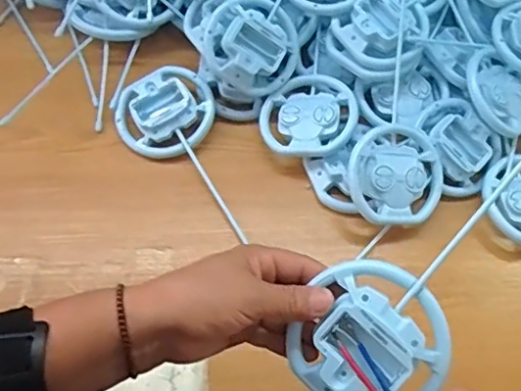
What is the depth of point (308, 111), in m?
0.60
